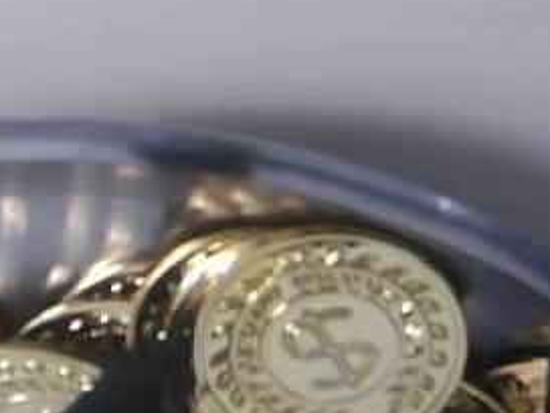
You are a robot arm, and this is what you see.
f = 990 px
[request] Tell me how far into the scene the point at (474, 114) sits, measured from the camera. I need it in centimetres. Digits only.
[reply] 11.7
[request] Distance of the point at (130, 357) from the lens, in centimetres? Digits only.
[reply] 11.2
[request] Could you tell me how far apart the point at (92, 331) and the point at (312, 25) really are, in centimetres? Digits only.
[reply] 4.9
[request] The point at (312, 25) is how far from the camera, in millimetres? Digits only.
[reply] 113
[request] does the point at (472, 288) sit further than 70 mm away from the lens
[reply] yes
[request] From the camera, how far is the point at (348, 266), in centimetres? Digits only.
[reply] 11.8
